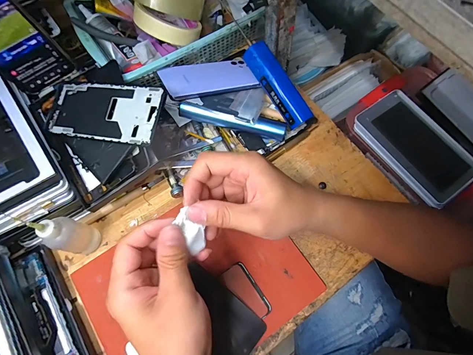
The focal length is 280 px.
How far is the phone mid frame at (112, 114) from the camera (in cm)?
35.4
